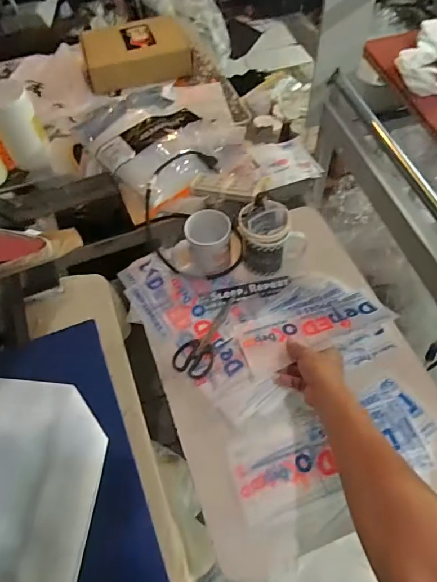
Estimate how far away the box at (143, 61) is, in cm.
111.4
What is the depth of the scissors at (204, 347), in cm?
73.1
